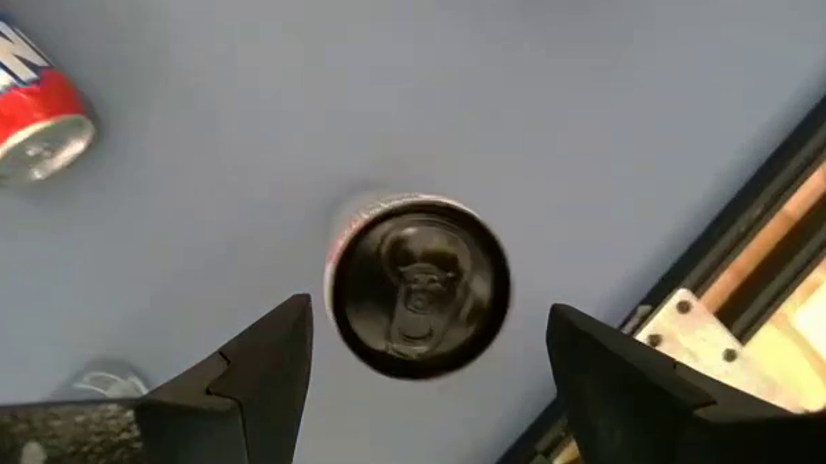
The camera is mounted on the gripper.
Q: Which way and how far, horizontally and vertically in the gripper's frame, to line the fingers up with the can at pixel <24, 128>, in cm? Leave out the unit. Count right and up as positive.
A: (-17.5, 3.8)
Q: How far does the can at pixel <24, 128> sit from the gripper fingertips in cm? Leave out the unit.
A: 20.7
